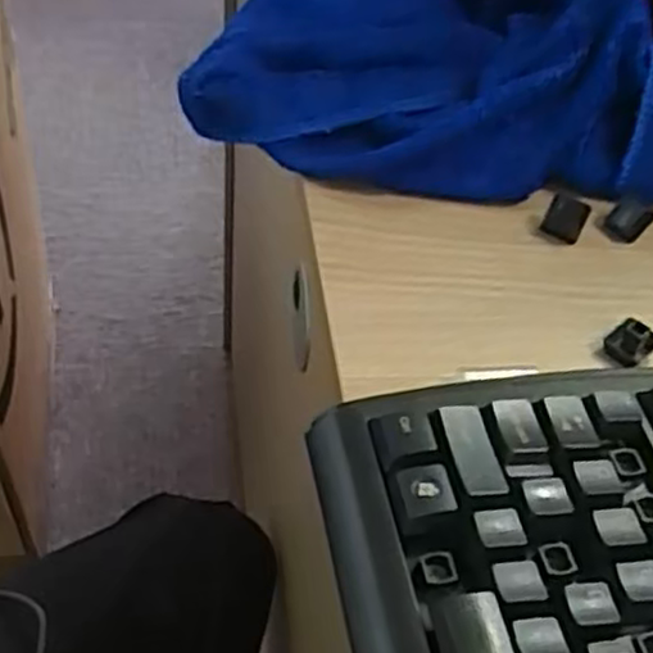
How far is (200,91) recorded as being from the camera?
428 mm

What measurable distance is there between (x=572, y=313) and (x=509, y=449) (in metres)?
0.108

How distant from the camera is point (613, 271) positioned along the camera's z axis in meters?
0.398

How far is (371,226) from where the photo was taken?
40.2cm

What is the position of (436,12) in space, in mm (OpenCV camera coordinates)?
(53, -149, 444)

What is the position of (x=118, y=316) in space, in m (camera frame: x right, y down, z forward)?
(-0.330, -0.013, 1.388)

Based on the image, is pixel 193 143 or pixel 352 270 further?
pixel 193 143

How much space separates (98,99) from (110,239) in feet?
1.199

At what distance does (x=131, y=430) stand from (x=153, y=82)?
851 millimetres

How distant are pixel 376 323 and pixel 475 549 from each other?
0.121 meters

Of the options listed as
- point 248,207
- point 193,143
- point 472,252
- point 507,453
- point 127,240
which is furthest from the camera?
point 193,143

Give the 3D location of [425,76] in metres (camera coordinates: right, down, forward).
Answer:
(0.047, -0.117, 0.435)

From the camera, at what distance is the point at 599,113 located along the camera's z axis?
416mm

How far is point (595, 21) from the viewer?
411mm

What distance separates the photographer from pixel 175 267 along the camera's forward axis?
1485 millimetres

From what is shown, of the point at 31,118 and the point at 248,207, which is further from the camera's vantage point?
the point at 31,118

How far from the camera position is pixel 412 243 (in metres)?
0.395

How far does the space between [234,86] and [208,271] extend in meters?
1.081

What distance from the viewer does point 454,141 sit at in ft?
1.338

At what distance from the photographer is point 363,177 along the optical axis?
417 millimetres

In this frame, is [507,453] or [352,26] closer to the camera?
[507,453]

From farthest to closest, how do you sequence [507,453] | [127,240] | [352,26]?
[127,240] → [352,26] → [507,453]

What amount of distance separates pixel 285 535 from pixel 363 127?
1.601 feet
